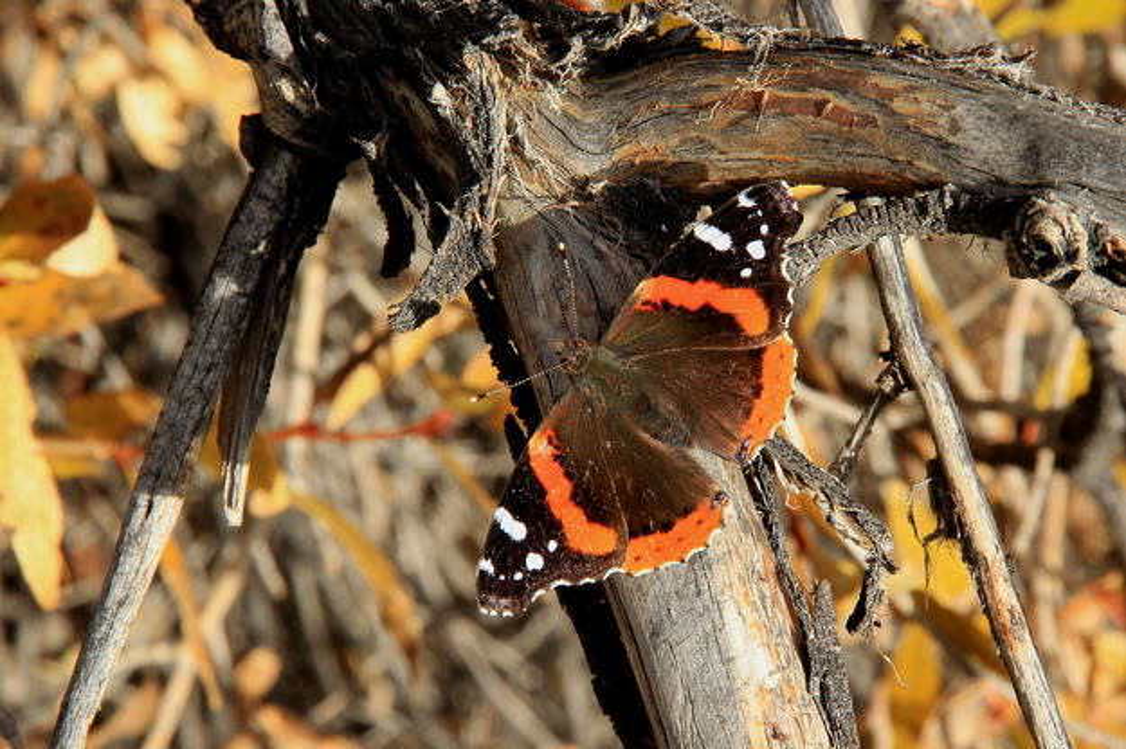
Q: From the viewpoint of this shot, is the yellow leaf at (372, 571) under 20 cm away? True or false?
A: false
Q: depth of the surface at (748, 103)
Use cm. Leave out the unit.
A: 16.1
Q: Depth to the surface at (319, 83), please. Use cm. Leave out the unit.
A: 17.5
Q: Please report the distance between the lens and the surface at (127, 600). Use cm. Leave out the unit.
A: 17.1
Q: In this picture, how far from the camera is the surface at (393, 116)? Use cm. Leave out the unit.
A: 17.2
Q: Between the surface at (127, 600) and the yellow leaf at (372, 571), what's the distance? Use cm. Leave out the unit.
A: 8.5
Q: The surface at (393, 116) from the surface at (319, 83), distance? Use cm. Leave out the unit.
A: 0.9
